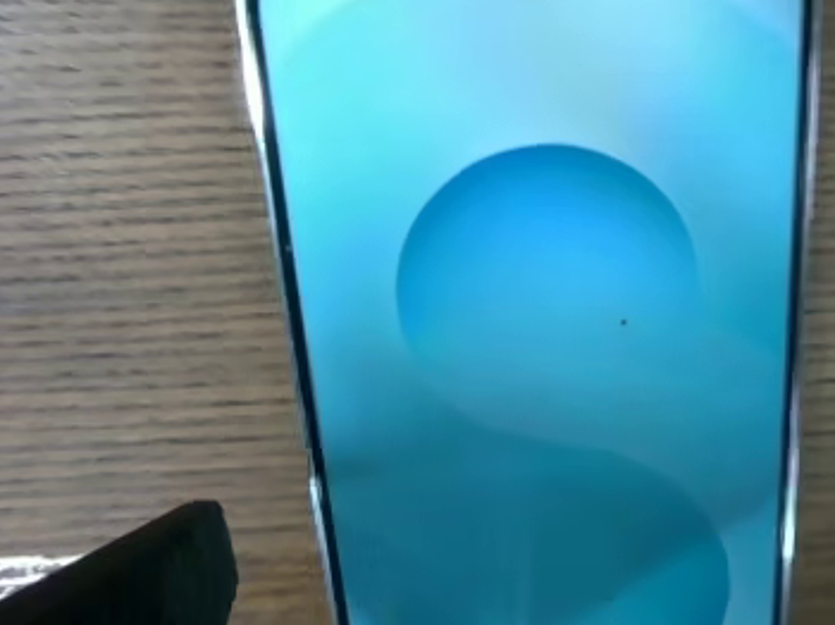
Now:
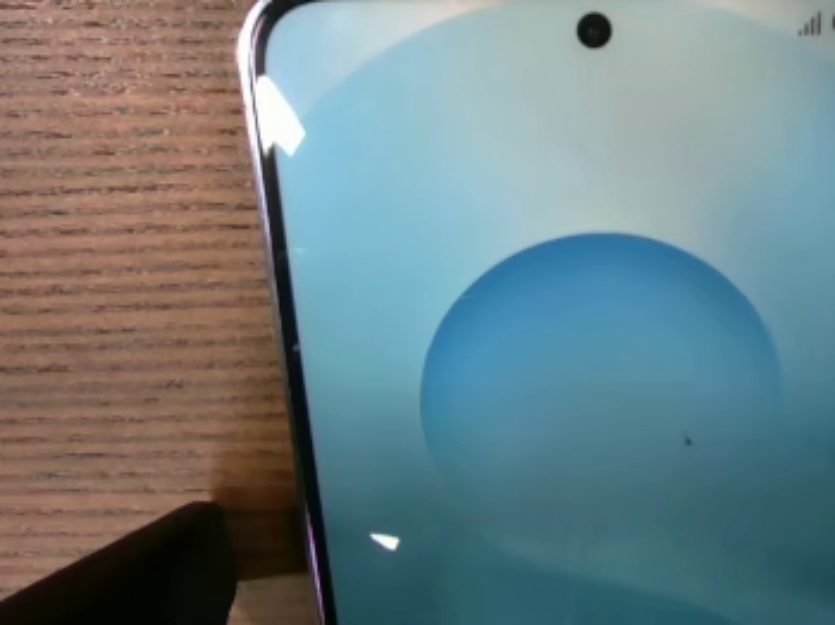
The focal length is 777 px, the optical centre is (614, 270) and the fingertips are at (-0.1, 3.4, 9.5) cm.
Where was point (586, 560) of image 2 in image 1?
[538, 425]
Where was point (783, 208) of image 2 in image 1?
[694, 124]
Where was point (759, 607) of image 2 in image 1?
[686, 464]
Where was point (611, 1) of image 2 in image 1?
out of view
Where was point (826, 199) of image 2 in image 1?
[729, 116]
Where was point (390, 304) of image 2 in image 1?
[367, 209]
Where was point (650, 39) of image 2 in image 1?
out of view
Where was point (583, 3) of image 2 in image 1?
out of view
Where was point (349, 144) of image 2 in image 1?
[330, 69]
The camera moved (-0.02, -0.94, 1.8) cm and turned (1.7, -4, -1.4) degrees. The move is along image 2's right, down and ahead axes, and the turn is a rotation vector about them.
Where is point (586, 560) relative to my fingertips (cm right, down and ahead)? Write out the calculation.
Same point in image 1: (538, 425)
Lens distortion: small
Corrected for the turn = (538, 425) rotated by (-1.7, 4, 1.4) degrees = (588, 447)
Parallax in y = 447 − 560 = -113 px
Pixels from centre = 447 − 270 = 177 px
Depth = (focal length × move down − pixels from centre × move ahead) ÷ parallax = (777 × (-0.94) − 177 × 1.8) ÷ (-113) = (-730.38 − 318.6) ÷ (-113) = -1048.98 ÷ (-113) = 9.3 cm
Right of the camera = (x − centre x) × depth ÷ focal length = (586 − 614) × 9.3 ÷ 777 = -0.3 cm
Down from the camera = (y − centre y) × depth ÷ focal length = (560 − 270) × 9.3 ÷ 777 = 3.5 cm
Offset = (right, down, depth) − fingertips = (-0.3, 3.5, 9.3) − (-0.1, 3.4, 9.5) = (-0.2, 0.1, -0.2) cm
Is that point where the fingertips would close? yes
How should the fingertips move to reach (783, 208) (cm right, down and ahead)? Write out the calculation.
Same point in image 1: (694, 124)
Lens distortion: small
Corrected for the turn = (694, 124) rotated by (-1.7, 4, 1.4) degrees = (752, 149)
Parallax in y = 149 − 208 = -59 px
Pixels from centre = 149 − 270 = -121 px
Depth = (focal length × move down − pixels from centre × move ahead) ÷ parallax = (777 × (-0.94) − (-121) × 1.8) ÷ (-59) = (-730.38 − (-217.8)) ÷ (-59) = -512.58 ÷ (-59) = 8.7 cm
Right of the camera = (x − centre x) × depth ÷ focal length = (783 − 614) × 8.7 ÷ 777 = 1.9 cm
Down from the camera = (y − centre y) × depth ÷ focal length = (208 − 270) × 8.7 ÷ 777 = -0.7 cm
Offset = (right, down, depth) − fingertips = (1.9, -0.7, 8.7) − (-0.1, 3.4, 9.5) = (2.0, -4.1, -0.8) cm
Is that point where the fingertips would close? no
